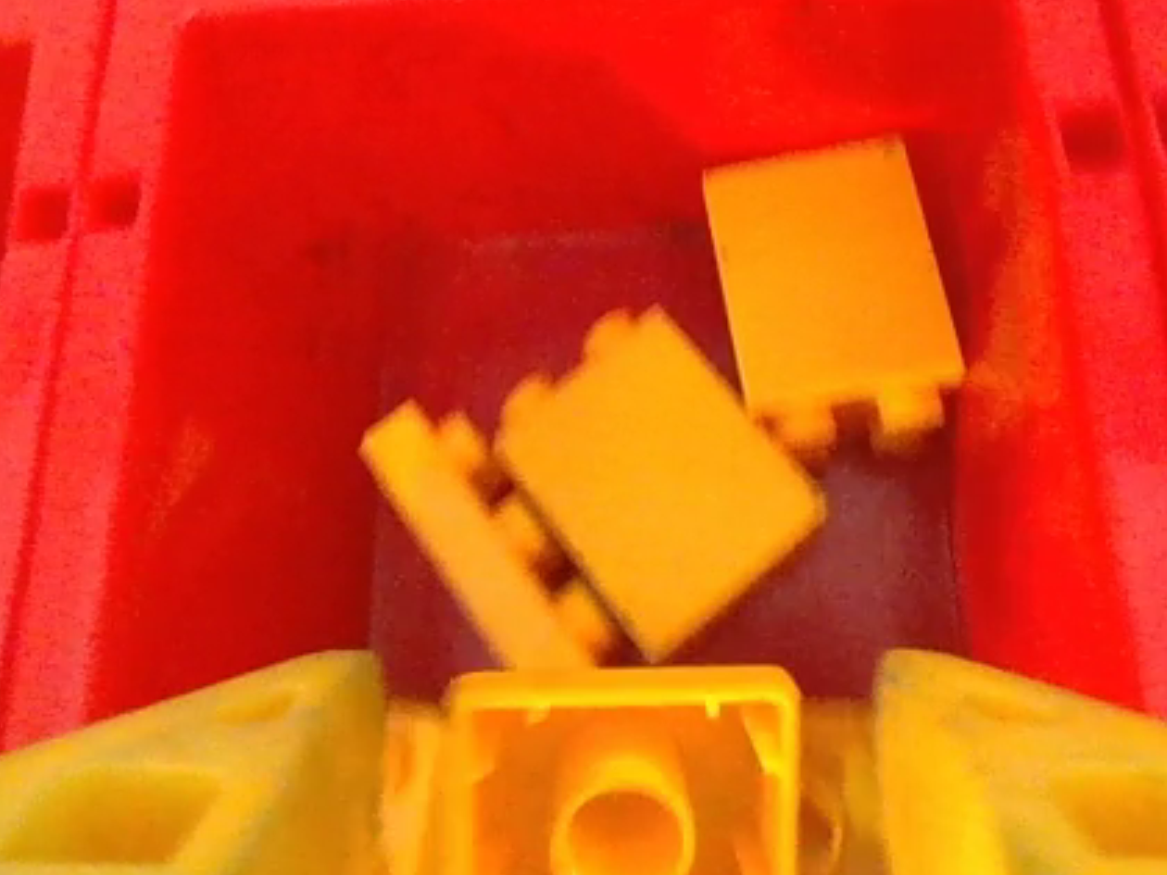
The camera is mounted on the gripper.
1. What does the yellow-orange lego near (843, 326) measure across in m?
Close to 0.03 metres.
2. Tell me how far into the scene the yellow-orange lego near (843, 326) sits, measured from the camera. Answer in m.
It's 0.16 metres away.
